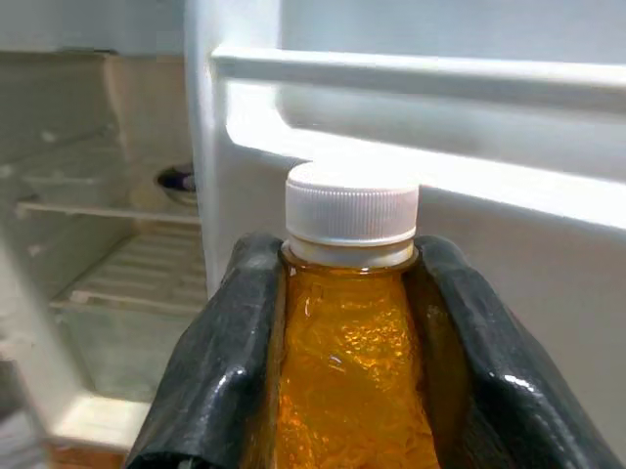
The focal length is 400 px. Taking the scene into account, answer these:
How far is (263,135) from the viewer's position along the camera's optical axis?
0.757 feet

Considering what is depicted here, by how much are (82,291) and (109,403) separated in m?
0.247

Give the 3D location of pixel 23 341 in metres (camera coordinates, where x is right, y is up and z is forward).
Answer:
(-0.450, -0.176, 0.623)

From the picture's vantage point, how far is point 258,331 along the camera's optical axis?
0.061 m

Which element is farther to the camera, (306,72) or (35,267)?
(35,267)

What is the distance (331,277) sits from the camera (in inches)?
3.08

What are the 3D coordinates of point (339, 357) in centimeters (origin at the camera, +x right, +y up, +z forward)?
(0.6, -2.5, 7.8)

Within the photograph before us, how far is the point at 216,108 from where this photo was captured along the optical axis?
0.769 ft

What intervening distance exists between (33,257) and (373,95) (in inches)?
25.34

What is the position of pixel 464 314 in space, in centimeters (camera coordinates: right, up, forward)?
(2.6, -1.4, 6.4)

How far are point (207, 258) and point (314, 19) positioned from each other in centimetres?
17.4

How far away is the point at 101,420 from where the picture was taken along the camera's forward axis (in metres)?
0.723

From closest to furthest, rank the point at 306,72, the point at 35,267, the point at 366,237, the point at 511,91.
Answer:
the point at 366,237, the point at 511,91, the point at 306,72, the point at 35,267

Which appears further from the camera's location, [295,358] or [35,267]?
[35,267]

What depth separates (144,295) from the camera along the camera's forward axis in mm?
651

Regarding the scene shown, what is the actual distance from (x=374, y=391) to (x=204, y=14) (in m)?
0.212

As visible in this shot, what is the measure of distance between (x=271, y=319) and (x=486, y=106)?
0.451 ft

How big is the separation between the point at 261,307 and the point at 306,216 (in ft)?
0.066

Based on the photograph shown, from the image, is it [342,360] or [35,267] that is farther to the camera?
[35,267]

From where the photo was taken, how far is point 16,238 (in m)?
0.589

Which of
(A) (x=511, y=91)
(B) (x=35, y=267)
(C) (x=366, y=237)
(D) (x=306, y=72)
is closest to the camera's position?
(C) (x=366, y=237)

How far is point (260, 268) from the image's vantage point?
0.249 feet

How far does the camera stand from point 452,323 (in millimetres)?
65
